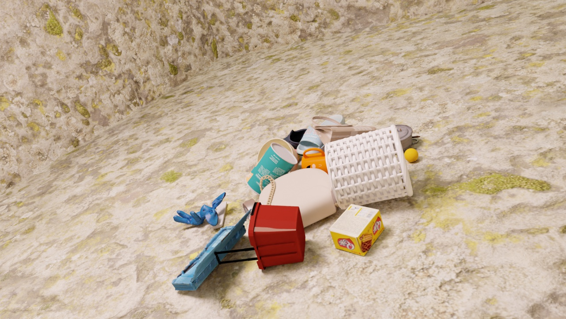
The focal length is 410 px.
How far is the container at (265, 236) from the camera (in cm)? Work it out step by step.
Edges: (214, 252), (304, 252)
Real size ≈ 22.1 cm
Size in the image = 304 - 214 = 90 px
Distance from the camera = focal length * real size / size in the image = 410 * 22.1 / 90 = 100.7 cm
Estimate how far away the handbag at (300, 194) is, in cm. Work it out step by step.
Edges: (258, 199), (335, 199)
Real size ≈ 21.6 cm
Size in the image = 335 - 258 = 77 px
Distance from the camera = focal length * real size / size in the image = 410 * 21.6 / 77 = 115.0 cm
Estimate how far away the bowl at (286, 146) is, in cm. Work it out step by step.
Edges: (259, 151), (298, 162)
Real size ≈ 13.6 cm
Size in the image = sqrt((298 - 259)^2 + (162 - 151)^2) = 41 px
Distance from the camera = focal length * real size / size in the image = 410 * 13.6 / 41 = 136.0 cm
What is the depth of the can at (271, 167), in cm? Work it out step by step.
Edges: (285, 147), (257, 193)
Real size ≈ 16.9 cm
Size in the image = sqrt((285 - 257)^2 + (193 - 147)^2) = 54 px
Distance from the camera = focal length * real size / size in the image = 410 * 16.9 / 54 = 128.3 cm
